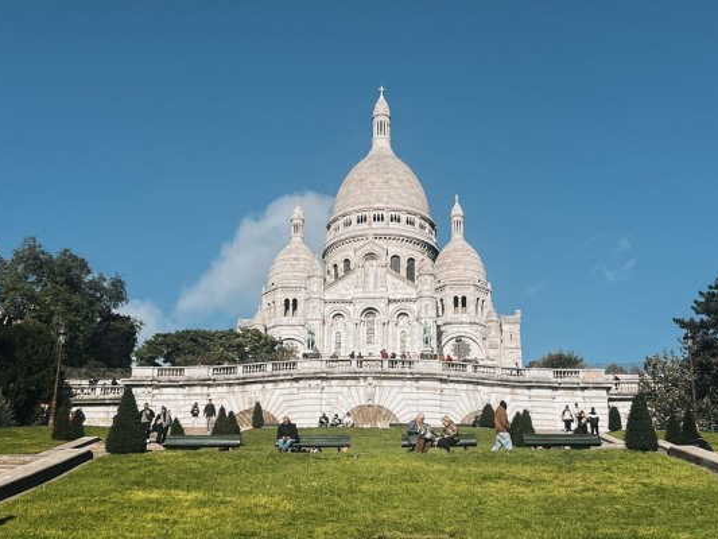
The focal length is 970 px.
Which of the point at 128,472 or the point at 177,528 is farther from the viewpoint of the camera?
the point at 128,472

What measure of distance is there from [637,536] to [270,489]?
7870 mm

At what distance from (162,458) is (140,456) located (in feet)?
3.22

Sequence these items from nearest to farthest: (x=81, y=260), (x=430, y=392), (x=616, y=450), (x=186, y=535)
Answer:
(x=186, y=535) < (x=616, y=450) < (x=430, y=392) < (x=81, y=260)

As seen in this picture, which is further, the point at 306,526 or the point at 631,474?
the point at 631,474

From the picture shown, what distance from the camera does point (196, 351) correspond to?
74787mm

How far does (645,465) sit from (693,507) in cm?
446

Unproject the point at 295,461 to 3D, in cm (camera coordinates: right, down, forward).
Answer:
(-159, 482, 2438)

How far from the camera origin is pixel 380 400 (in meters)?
46.4

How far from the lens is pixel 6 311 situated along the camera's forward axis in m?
61.8

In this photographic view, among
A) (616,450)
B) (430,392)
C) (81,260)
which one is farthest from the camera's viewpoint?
(81,260)

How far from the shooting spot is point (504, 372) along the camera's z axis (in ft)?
165

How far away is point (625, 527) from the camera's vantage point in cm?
1768

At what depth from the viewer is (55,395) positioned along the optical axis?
1654 inches

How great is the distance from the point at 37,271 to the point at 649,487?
55974 millimetres

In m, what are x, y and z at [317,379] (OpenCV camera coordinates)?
(-2.01, 5.29, 46.74)

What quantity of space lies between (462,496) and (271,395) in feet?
92.5

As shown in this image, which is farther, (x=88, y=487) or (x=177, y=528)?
(x=88, y=487)

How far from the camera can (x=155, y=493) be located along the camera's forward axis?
67.7ft

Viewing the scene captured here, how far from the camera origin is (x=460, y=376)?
48.0m

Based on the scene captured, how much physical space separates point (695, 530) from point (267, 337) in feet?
194

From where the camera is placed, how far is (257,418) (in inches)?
1592

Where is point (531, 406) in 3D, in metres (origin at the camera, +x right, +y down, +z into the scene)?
(8.89, 7.05, 49.85)
